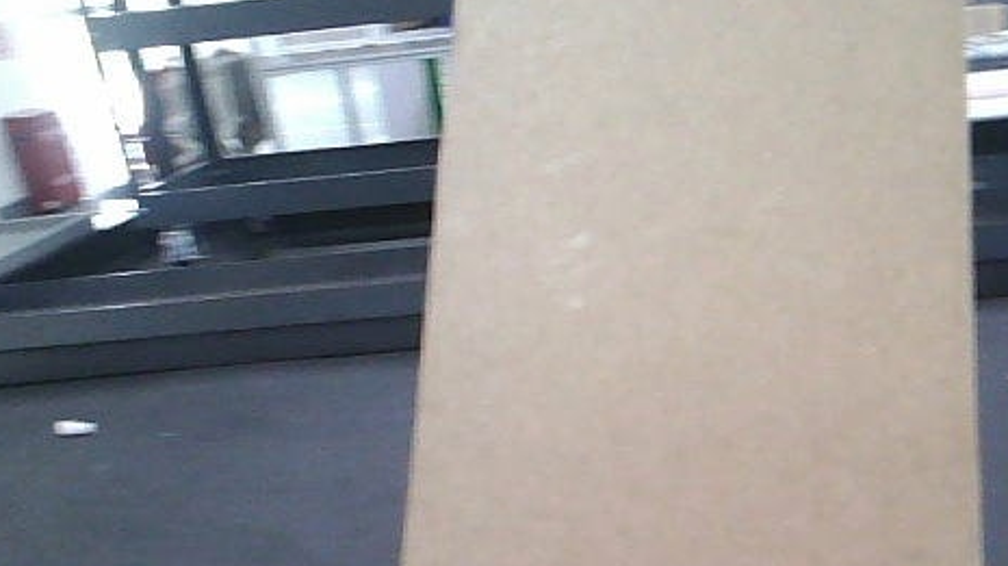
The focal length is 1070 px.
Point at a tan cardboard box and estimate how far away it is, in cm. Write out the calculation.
Pixel: (690, 376)
Endpoints: (412, 461), (978, 461)
Apparent span = 978 - 412 = 566 px
Real span ~ 4.9 cm
Distance = focal length * real span / apparent span = 1070 * 4.9 / 566 = 9.3 cm
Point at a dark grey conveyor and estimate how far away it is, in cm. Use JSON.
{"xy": [191, 528], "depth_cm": 82.9}
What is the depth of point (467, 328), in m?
0.09
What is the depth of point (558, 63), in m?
0.10
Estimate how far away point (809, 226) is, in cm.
9.3
